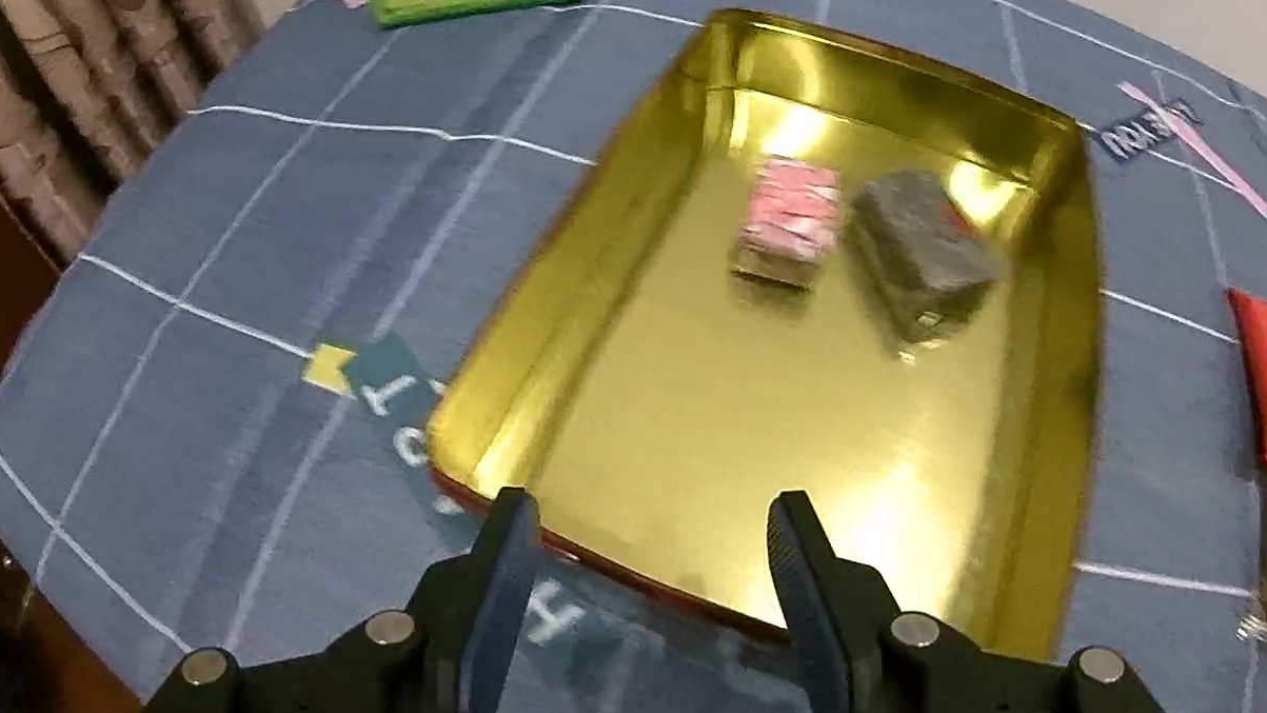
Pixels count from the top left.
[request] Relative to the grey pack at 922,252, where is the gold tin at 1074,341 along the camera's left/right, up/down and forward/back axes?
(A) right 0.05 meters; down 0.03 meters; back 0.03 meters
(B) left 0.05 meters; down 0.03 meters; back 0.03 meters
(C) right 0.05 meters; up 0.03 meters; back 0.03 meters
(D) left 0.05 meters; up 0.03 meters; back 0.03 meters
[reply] (A)
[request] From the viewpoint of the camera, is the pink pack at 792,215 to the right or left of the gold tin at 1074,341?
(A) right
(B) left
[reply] (B)
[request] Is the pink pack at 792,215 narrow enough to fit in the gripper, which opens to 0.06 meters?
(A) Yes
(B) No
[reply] (A)
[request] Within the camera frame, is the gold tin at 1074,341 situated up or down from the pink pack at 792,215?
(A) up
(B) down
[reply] (B)
